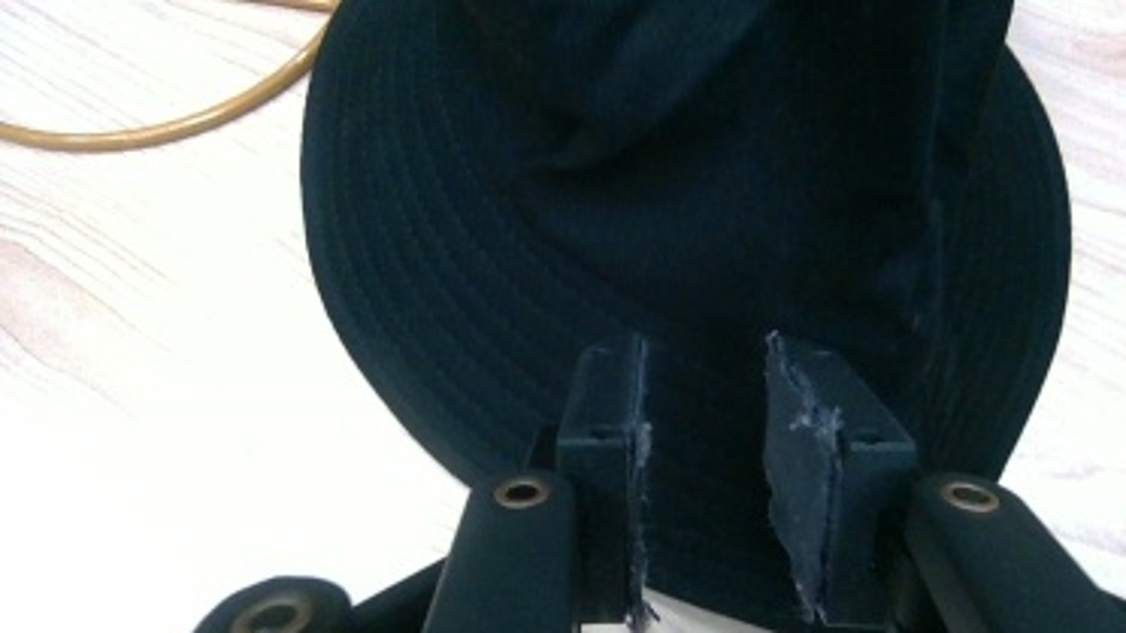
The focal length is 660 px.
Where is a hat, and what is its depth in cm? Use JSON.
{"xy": [615, 219], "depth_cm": 17.6}
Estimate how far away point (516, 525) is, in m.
0.067
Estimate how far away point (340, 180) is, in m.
0.211
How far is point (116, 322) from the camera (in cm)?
19.5
